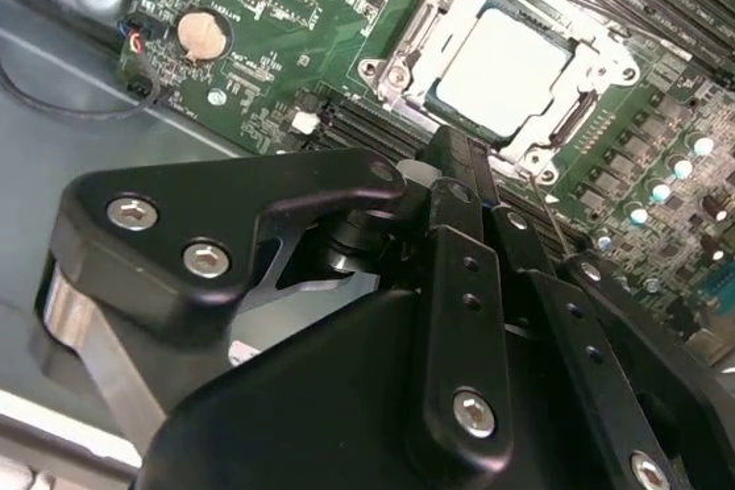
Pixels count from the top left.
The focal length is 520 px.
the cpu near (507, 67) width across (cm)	4.4
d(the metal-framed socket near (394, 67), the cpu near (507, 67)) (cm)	4.7
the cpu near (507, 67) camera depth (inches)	8.4
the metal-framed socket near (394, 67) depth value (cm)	22.0
